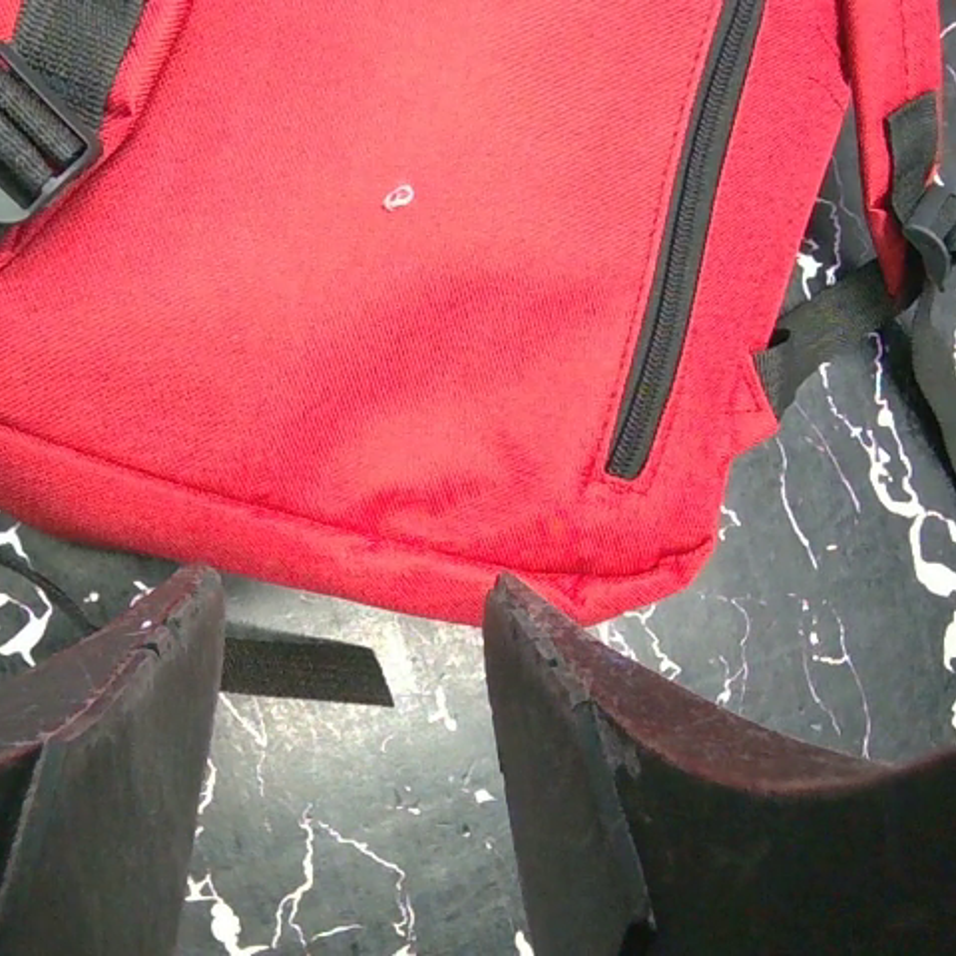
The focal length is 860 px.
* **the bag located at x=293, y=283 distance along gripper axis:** 8.5 cm
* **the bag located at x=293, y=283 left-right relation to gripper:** left
